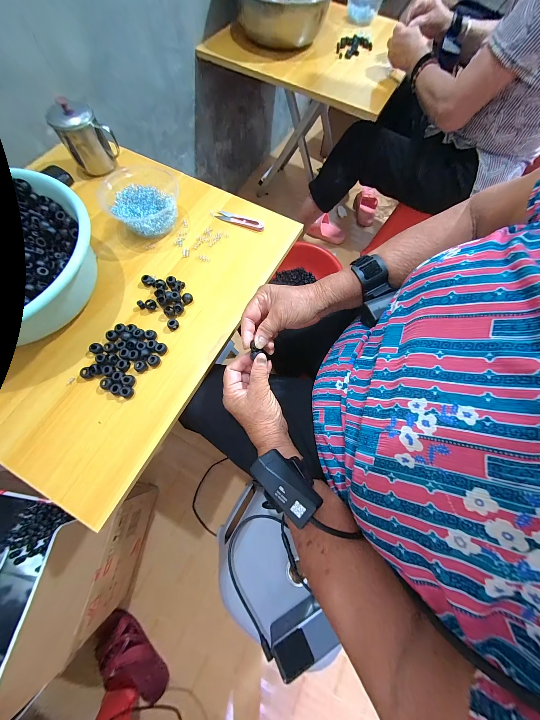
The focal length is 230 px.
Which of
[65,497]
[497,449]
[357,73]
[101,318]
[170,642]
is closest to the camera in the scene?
[497,449]

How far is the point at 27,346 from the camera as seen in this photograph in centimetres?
34.8

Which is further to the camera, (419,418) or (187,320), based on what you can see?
(187,320)

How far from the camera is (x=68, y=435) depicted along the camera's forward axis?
0.323 metres

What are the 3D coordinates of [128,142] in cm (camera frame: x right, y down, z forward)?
(-38.8, -59.7, 62.8)

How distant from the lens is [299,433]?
32.6 cm

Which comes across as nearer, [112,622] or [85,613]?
[85,613]

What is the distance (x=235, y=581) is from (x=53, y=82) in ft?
3.385

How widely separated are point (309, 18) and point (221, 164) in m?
0.488

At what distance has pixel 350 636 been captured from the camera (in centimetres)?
18.1

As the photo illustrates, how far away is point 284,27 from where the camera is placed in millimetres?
635

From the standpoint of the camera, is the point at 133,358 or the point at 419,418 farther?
the point at 133,358

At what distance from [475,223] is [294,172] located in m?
1.360

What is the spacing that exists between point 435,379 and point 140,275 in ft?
1.500

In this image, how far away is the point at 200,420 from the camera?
367 millimetres

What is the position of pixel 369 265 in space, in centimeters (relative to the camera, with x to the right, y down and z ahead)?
(12.7, -12.1, 29.1)

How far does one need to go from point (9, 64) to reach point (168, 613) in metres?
1.272

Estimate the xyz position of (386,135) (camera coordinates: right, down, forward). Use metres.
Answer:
(0.374, -0.721, 0.733)

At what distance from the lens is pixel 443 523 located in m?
0.135

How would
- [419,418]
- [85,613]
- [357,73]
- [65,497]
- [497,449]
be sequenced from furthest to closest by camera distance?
[357,73]
[85,613]
[65,497]
[419,418]
[497,449]

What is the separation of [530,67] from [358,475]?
88.9 cm

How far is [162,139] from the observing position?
0.708 m

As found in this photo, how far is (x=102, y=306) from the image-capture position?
39.6 cm
